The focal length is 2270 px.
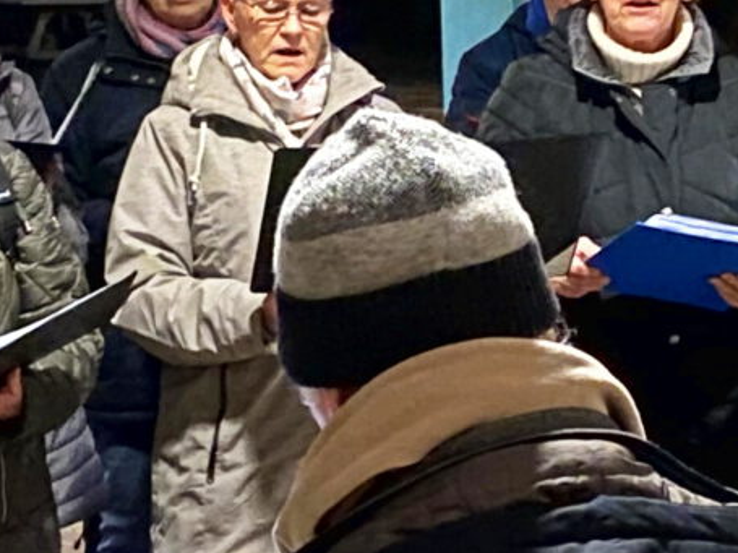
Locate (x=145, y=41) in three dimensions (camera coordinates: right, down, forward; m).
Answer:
(-0.39, -0.42, 4.04)

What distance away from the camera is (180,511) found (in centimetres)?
343

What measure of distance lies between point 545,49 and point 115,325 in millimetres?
792

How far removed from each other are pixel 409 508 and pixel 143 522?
2307mm

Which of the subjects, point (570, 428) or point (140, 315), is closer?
point (570, 428)

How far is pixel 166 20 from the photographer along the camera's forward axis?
13.4 ft

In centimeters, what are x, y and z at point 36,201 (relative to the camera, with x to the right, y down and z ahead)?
(-46, -10, 320)

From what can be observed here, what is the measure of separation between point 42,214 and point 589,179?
2.52 ft

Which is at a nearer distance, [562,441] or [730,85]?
[562,441]

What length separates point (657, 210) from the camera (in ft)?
11.2

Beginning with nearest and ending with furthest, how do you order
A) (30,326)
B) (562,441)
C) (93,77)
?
(562,441) < (30,326) < (93,77)

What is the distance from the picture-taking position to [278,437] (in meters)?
3.40

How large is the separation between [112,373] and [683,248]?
114 centimetres

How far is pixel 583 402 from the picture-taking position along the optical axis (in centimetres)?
154

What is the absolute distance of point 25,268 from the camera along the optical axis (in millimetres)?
3160

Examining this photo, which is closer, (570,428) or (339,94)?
(570,428)

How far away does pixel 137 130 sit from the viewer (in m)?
3.92

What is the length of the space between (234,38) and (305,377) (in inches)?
81.1

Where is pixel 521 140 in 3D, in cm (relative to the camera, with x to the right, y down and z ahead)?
(22, -19, 323)

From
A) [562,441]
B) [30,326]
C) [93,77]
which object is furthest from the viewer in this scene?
[93,77]

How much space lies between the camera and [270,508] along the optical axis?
3.39 meters

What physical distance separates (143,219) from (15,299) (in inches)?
13.5

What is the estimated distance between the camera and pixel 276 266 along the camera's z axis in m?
1.62
